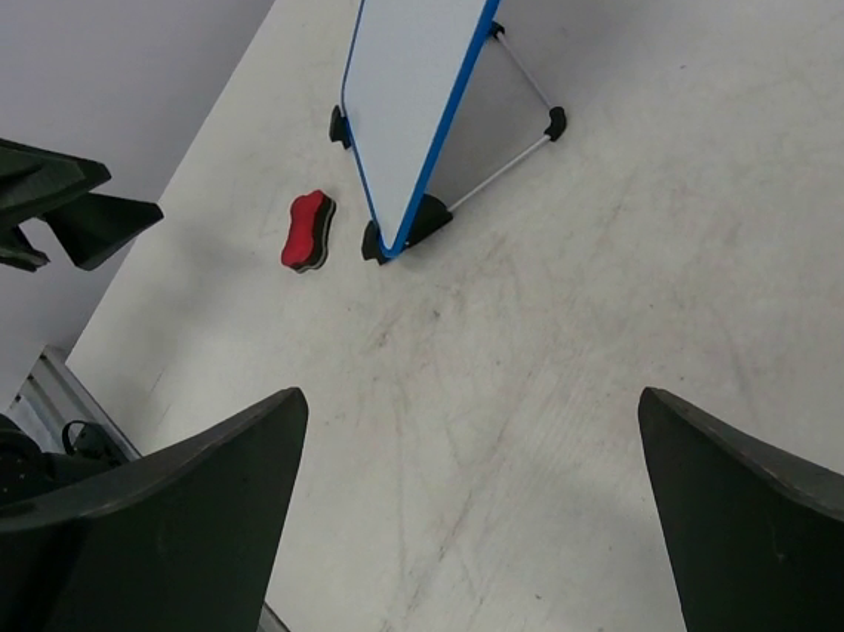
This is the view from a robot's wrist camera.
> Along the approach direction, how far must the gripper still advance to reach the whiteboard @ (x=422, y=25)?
30 centimeters
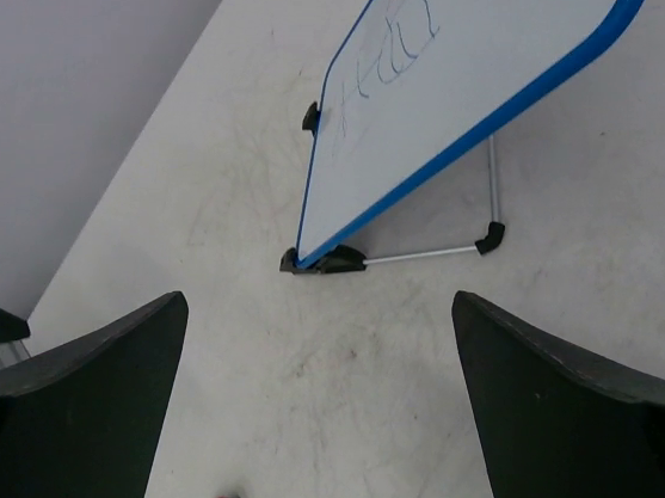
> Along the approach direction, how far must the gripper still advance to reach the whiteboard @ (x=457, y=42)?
13 centimeters
